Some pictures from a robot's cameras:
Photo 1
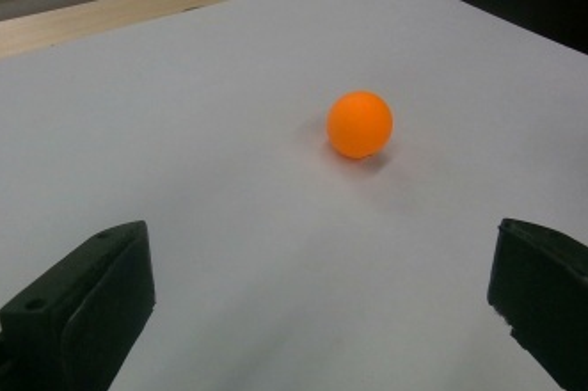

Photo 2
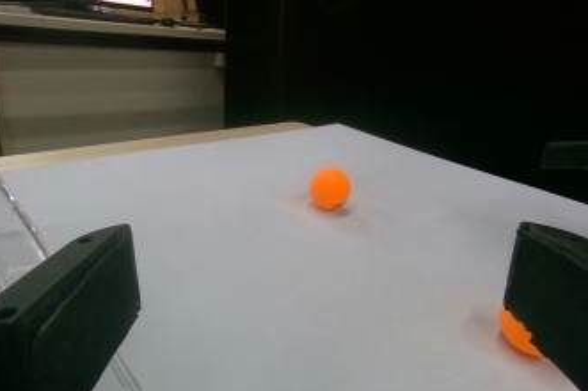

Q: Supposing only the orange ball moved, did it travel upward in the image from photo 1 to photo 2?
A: no
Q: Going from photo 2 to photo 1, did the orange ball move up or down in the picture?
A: up
